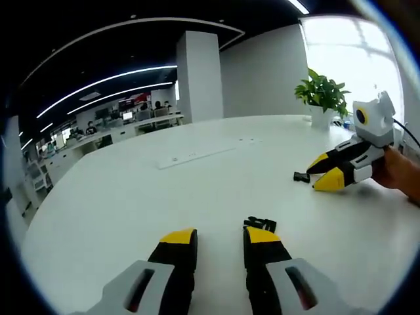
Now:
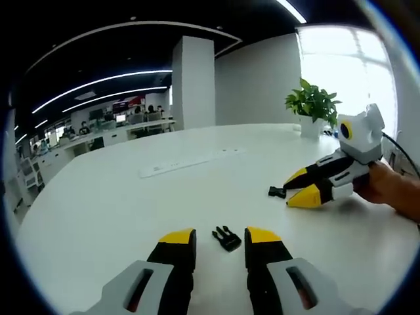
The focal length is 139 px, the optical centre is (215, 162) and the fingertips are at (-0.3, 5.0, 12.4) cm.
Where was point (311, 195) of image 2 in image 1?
[335, 178]
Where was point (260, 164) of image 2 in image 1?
[278, 153]
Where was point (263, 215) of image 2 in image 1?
[290, 200]
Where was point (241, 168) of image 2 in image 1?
[260, 157]
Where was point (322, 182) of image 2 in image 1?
[343, 165]
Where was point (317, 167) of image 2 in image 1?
[337, 151]
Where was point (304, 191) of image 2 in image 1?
[328, 174]
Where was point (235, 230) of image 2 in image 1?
[265, 217]
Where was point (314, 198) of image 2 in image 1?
[338, 180]
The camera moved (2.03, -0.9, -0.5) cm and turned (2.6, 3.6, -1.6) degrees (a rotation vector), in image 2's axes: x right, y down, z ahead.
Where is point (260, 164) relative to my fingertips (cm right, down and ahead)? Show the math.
Same point in image 1: (278, 153)
Lens distortion: small
Without the rotation = (278, 153) rotated by (-2.6, -3.6, 1.6) degrees = (268, 161)
Parallax in x = 268 - 260 = 8 px, too small to triangulate
Depth ~ 30.9 cm
Right of the camera ~ 10.5 cm
Down from the camera ~ 0.3 cm
Offset = (right, down, depth) - fingertips = (10.5, 0.3, 30.9) - (-0.3, 5.0, 12.4) = (10.8, -4.7, 18.5) cm
Between the fingers? no
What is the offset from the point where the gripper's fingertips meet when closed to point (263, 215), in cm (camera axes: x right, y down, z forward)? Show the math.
Same point in image 1: (290, 200)
Lens distortion: too large to triangulate
Depth ~ 15.7 cm
Right of the camera ~ 6.0 cm
Down from the camera ~ 6.6 cm
Offset = (right, down, depth) - fingertips = (6.0, 6.6, 15.7) - (-0.3, 5.0, 12.4) = (6.3, 1.6, 3.3) cm
Between the fingers? no
